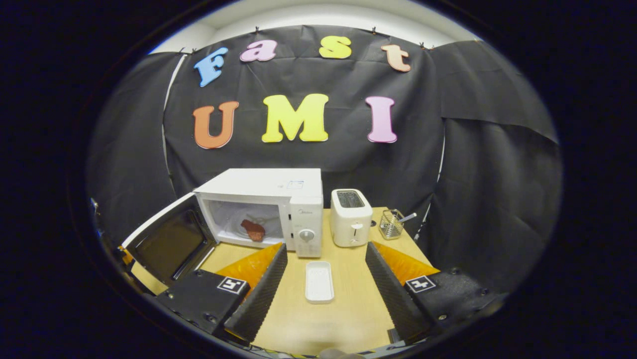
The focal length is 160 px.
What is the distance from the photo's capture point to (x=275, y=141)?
806 millimetres

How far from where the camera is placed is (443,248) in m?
0.704

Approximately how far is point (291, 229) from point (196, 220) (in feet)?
1.112

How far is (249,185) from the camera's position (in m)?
0.472

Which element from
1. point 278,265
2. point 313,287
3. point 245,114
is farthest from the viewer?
point 245,114

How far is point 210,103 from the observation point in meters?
0.647

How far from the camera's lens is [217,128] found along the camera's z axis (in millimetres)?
714

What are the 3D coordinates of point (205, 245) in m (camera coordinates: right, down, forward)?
(-0.427, 0.258, 0.425)

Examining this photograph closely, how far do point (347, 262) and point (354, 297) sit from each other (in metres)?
0.155

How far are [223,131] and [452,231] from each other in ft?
4.903

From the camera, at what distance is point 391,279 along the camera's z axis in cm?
7.4

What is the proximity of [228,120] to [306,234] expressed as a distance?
2.590ft

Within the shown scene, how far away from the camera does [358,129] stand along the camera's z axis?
2.619 feet

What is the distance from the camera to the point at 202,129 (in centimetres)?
70.0

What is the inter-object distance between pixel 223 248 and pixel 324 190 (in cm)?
62.7

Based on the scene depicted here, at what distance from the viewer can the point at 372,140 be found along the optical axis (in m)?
0.809

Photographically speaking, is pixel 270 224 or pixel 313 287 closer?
pixel 313 287

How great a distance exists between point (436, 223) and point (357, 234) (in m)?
0.738

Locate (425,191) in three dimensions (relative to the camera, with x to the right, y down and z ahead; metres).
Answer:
(0.691, 0.058, 0.881)

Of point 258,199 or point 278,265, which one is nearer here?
point 278,265

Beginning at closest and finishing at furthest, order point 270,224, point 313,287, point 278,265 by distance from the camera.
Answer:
point 278,265, point 313,287, point 270,224

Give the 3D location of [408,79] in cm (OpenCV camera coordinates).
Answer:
(53.5, -72.3, 65.2)

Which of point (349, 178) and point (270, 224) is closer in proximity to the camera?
point (270, 224)
